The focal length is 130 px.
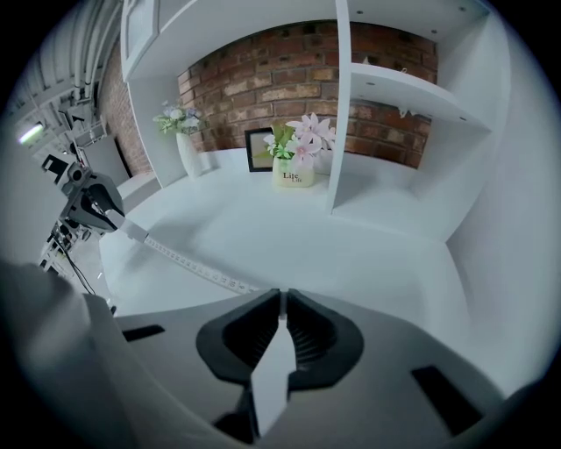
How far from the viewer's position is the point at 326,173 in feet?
1.37

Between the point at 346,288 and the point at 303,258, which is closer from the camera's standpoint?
the point at 346,288

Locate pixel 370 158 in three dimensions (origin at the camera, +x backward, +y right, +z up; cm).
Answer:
(-33.6, 26.4, 20.5)

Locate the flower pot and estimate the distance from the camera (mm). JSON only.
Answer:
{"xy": [293, 178], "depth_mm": 337}

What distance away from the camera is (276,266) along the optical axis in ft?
0.60

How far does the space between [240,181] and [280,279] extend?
34.9 centimetres

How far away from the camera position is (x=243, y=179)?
0.42 metres

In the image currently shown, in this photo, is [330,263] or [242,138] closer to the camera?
[330,263]

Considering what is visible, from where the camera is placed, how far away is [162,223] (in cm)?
27.5

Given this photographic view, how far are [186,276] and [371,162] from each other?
0.53m

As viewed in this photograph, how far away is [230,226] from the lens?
25.0cm

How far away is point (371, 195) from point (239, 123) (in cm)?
57.2

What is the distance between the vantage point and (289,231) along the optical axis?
23.2 centimetres

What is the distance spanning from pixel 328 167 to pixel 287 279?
378 millimetres

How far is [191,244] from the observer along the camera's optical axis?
220 millimetres

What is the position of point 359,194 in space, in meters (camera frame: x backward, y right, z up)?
(-0.296, 0.187, 0.077)

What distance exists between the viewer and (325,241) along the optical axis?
21.1 cm

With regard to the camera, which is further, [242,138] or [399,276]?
[242,138]
